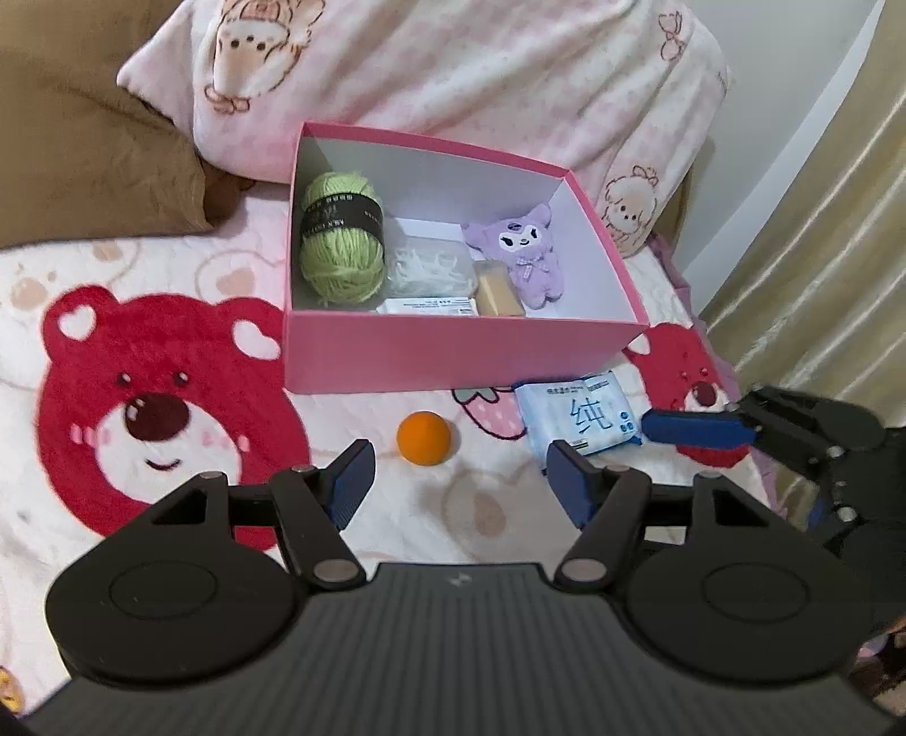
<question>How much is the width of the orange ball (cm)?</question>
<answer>Around 3.9 centimeters across.</answer>
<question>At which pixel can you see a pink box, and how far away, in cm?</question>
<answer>(453, 353), 30.1 centimeters</answer>
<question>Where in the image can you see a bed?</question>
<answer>(169, 272)</answer>
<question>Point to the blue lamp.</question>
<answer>This image doesn't seem to have a blue lamp in it.</answer>
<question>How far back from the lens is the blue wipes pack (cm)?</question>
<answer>Close to 37.8 centimeters.</answer>
